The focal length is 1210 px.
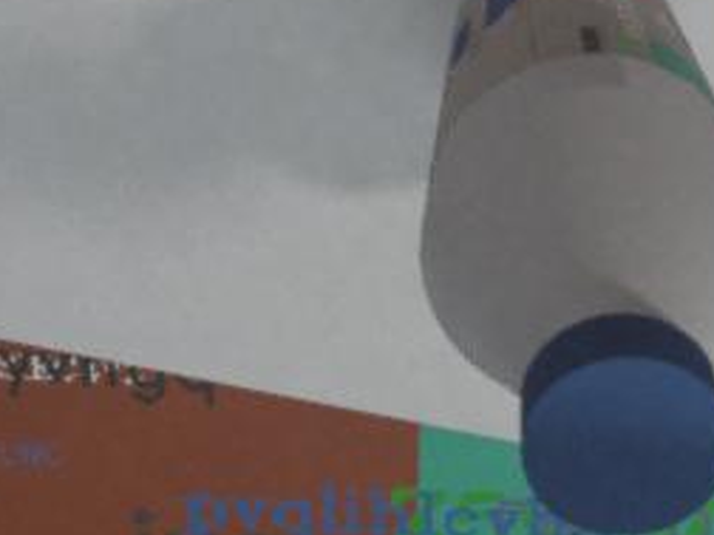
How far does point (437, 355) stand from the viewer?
1.336ft

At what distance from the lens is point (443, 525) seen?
43.7 cm

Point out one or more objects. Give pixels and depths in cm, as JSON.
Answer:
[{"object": "bottle", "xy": [593, 233], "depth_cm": 19.0}]

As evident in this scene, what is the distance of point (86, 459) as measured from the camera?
1.445 ft

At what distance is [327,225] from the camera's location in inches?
15.40

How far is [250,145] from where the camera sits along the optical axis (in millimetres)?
382

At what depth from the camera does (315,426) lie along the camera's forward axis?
425mm

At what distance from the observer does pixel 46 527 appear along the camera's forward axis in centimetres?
45.5

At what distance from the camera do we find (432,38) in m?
0.36
